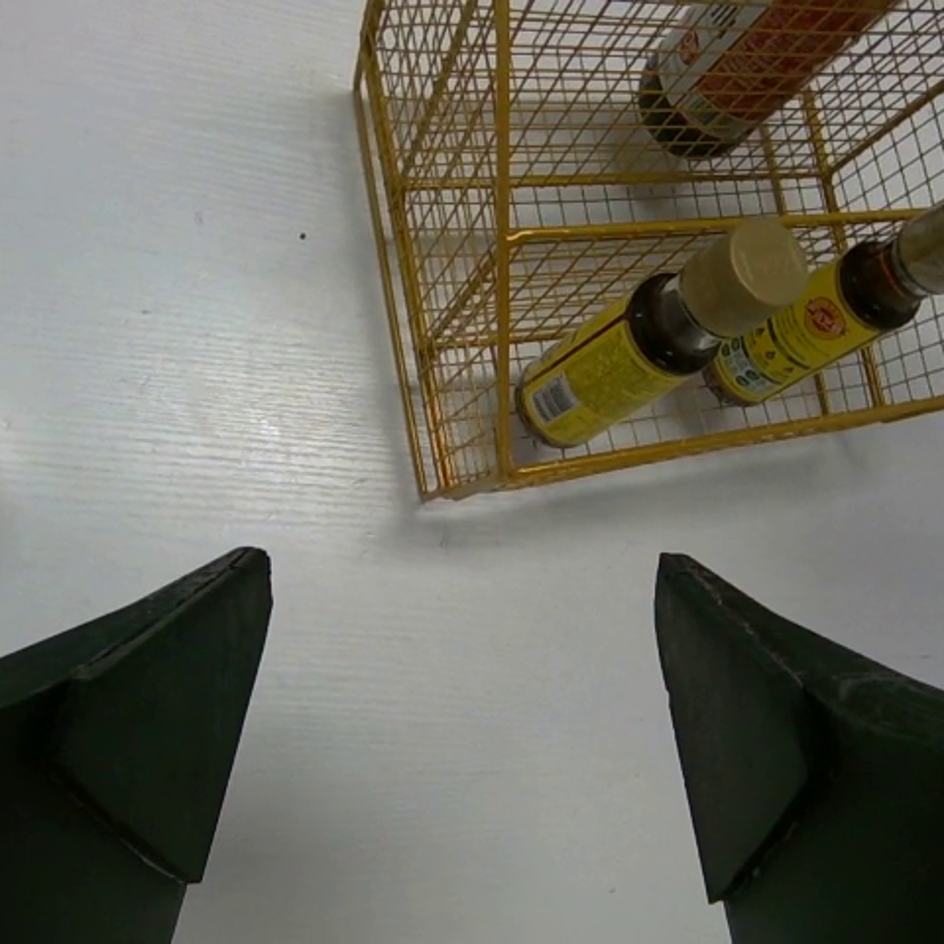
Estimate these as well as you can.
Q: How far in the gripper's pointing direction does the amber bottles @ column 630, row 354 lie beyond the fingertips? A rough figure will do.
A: 13 centimetres.
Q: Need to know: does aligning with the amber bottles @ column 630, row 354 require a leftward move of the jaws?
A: No.
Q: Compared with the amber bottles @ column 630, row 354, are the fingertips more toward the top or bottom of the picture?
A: Bottom.
